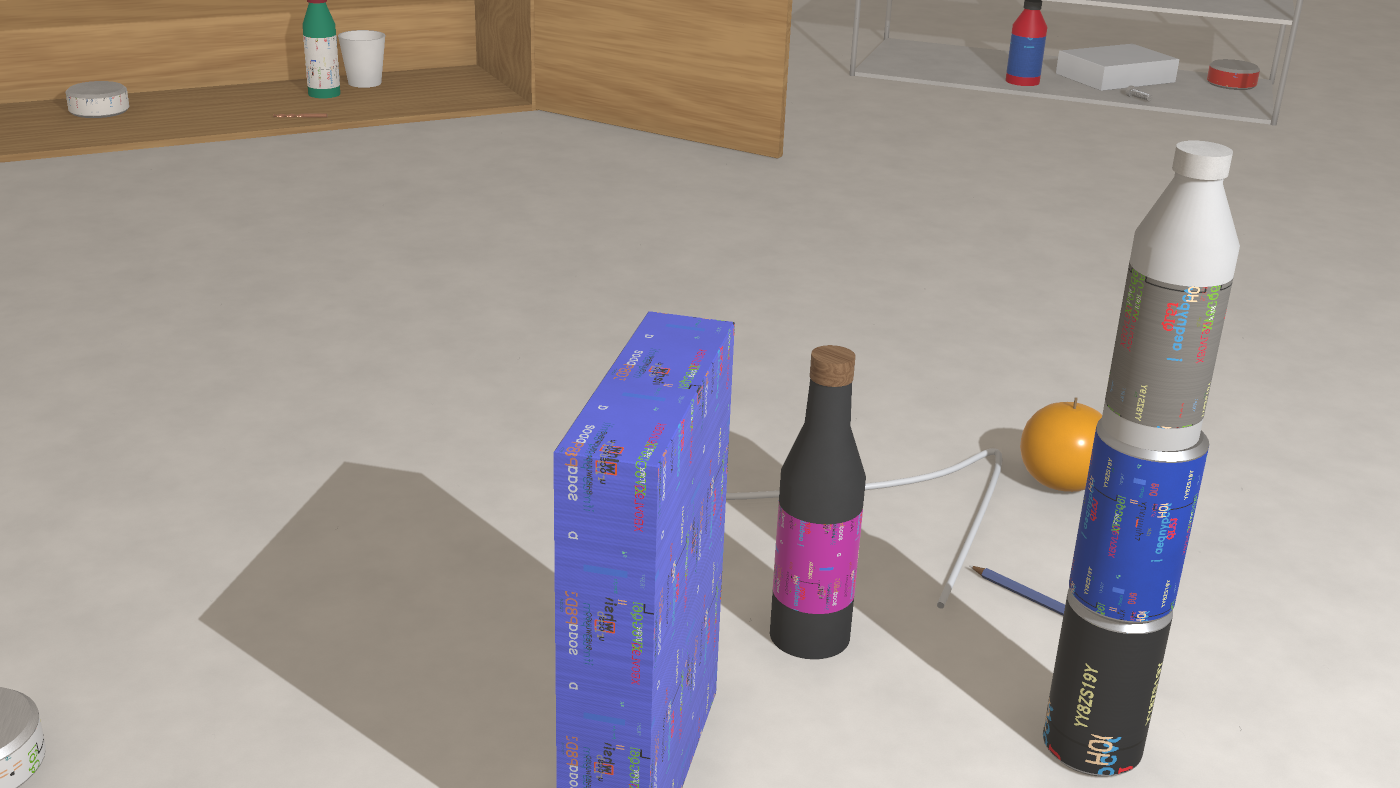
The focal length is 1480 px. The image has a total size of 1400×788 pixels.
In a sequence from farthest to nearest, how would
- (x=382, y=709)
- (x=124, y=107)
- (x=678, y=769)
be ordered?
(x=124, y=107)
(x=382, y=709)
(x=678, y=769)

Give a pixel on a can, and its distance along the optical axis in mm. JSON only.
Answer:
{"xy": [1103, 690], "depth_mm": 939}

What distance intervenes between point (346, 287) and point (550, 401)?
0.368 metres

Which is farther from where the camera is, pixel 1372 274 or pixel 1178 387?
pixel 1372 274

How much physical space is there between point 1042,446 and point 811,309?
43.9cm

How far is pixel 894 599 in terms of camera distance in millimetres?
1148

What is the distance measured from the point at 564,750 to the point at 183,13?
1.799m

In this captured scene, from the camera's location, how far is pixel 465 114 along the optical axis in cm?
227.9

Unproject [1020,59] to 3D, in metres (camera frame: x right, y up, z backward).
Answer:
(0.548, 0.572, -2.528)

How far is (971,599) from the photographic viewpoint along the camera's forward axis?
1152mm

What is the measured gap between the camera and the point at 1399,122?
244.8cm

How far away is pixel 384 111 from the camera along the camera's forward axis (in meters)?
2.258

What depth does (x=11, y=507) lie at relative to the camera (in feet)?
4.010

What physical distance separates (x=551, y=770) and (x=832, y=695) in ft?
0.683

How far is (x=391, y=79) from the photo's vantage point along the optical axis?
7.954ft

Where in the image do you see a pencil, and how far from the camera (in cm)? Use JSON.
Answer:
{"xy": [1020, 589], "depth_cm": 115.5}

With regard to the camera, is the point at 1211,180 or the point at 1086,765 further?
the point at 1086,765

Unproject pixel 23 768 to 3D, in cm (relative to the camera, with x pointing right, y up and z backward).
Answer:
(-42.2, -23.4, -92.2)

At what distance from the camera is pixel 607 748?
0.831 m
